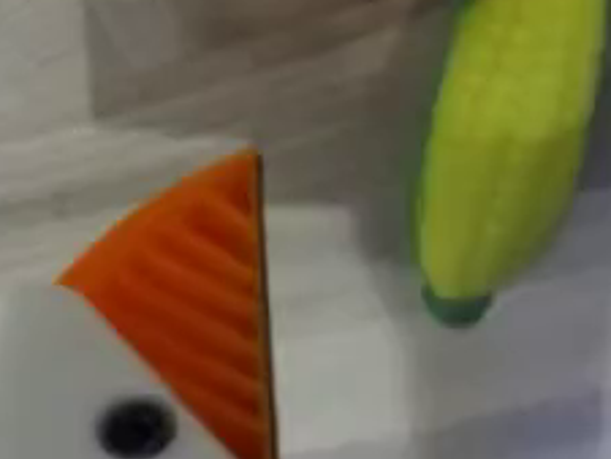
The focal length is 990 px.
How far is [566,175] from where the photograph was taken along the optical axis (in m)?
0.201

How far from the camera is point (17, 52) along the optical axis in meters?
0.221

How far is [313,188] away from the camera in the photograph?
23.9 cm

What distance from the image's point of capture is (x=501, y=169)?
19.6cm

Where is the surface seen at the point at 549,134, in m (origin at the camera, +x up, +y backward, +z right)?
(0.018, -0.192, 0.047)

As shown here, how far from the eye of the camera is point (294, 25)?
0.219m

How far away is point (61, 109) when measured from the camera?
0.747 ft

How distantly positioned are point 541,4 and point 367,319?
0.102 metres

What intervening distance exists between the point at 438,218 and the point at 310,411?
3.44 inches

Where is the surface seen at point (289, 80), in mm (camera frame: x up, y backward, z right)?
(34, -225, -4)

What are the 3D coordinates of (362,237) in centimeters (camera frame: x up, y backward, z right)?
(-0.2, -24.6, 1.4)

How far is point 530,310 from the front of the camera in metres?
0.257

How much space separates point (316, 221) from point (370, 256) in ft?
0.056

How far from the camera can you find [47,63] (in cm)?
22.2

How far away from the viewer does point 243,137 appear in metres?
0.231
